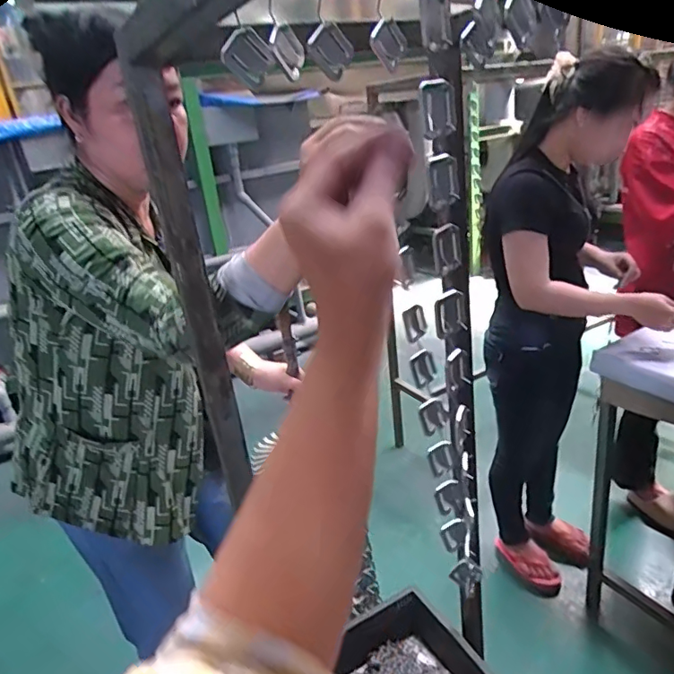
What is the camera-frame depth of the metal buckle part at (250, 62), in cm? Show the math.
Opposite edges: (226, 39), (264, 79)
Real size parallel to the image plane ≈ 4.4 cm
Size in pixels = √((264 − 226)² + (79 − 39)²) = 55 px
Focal length ≈ 520 px
Depth = focal length × real size ÷ size in pixels = 520 × 4.4 ÷ 55 = 41.6 cm
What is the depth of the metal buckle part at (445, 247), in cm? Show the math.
Opposite edges: (443, 225), (446, 275)
Real size parallel to the image plane ≈ 4.2 cm
Size in pixels = √((446 − 443)² + (275 − 225)²) = 50 px
Depth = focal length × real size ÷ size in pixels = 520 × 4.2 ÷ 50 = 43.7 cm
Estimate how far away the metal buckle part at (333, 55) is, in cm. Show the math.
Opposite edges: (313, 30), (347, 66)
Real size parallel to the image plane ≈ 4.2 cm
Size in pixels = √((347 − 313)² + (66 − 30)²) = 50 px
Depth = focal length × real size ÷ size in pixels = 520 × 4.2 ÷ 50 = 43.7 cm
